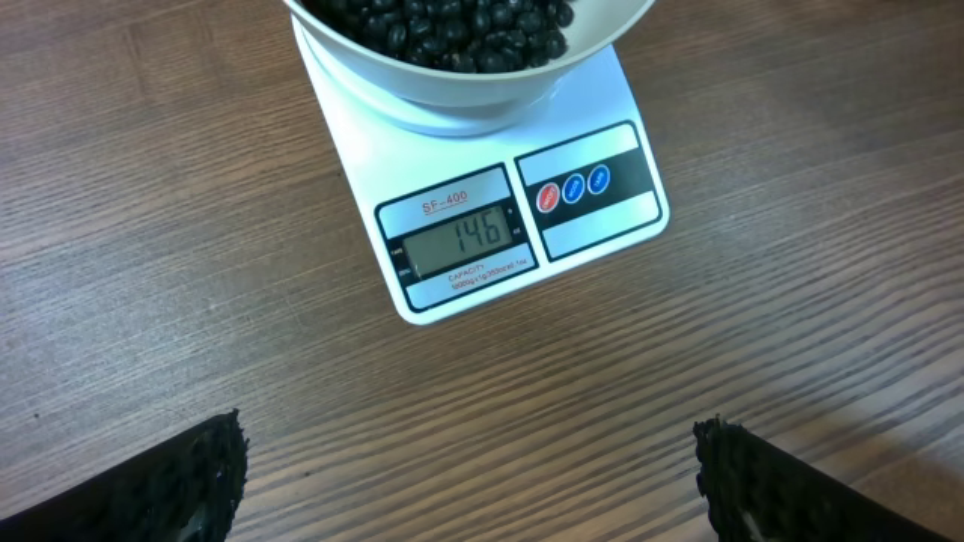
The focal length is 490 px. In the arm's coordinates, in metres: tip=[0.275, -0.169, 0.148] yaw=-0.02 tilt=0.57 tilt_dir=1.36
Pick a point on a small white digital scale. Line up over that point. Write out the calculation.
Small white digital scale: at (493, 208)
Where the gripper would land: (443, 366)
Error right in the image ≈ 0.022 m
Error up in the image ≈ 0.078 m
Image right, in the arm's axes = (cos(yaw), sin(yaw)) = (cos(-0.02), sin(-0.02)) = (1.000, -0.020)
Image up, in the arm's axes = (-sin(yaw), cos(yaw)) = (0.020, 1.000)
Move = error right × image right + error up × image up = 0.022 × (1.000, -0.020) + 0.078 × (0.020, 1.000) = (0.024, 0.078) m
Goal = tip + move = (0.275, -0.169) + (0.024, 0.078) = (0.299, -0.091) m
Length of the move = √(0.024² + 0.078²) = 0.082 m
Lined up to begin with (within 0.02 m)? 0.082 ≥ 0.02, so no
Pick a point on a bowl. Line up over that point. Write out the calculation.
Bowl: at (433, 88)
Where the gripper would land: (443, 366)
Error right in the image ≈ -0.009 m
Error up in the image ≈ 0.106 m
Image right, in the arm's axes = (cos(yaw), sin(yaw)) = (cos(-0.02), sin(-0.02)) = (1.000, -0.020)
Image up, in the arm's axes = (-sin(yaw), cos(yaw)) = (0.020, 1.000)
Move = error right × image right + error up × image up = -0.009 × (1.000, -0.020) + 0.106 × (0.020, 1.000) = (-0.007, 0.106) m
Goal = tip + move = (0.275, -0.169) + (-0.007, 0.106) = (0.268, -0.063) m
Length of the move = √((-0.007)² + 0.106²) = 0.106 m
Lined up to begin with (within 0.02 m)? 0.106 ≥ 0.02, so no
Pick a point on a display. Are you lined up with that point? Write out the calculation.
Display: at (470, 235)
Where the gripper would land: (443, 366)
Error right in the image ≈ 0.012 m
Error up in the image ≈ 0.065 m
Image right, in the arm's axes = (cos(yaw), sin(yaw)) = (cos(-0.02), sin(-0.02)) = (1.000, -0.020)
Image up, in the arm's axes = (-sin(yaw), cos(yaw)) = (0.020, 1.000)
Move = error right × image right + error up × image up = 0.012 × (1.000, -0.020) + 0.065 × (0.020, 1.000) = (0.013, 0.065) m
Goal = tip + move = (0.275, -0.169) + (0.013, 0.065) = (0.288, -0.104) m
Length of the move = √(0.013² + 0.065²) = 0.066 m
Lined up (within 0.02 m)? 0.066 ≥ 0.02, so no
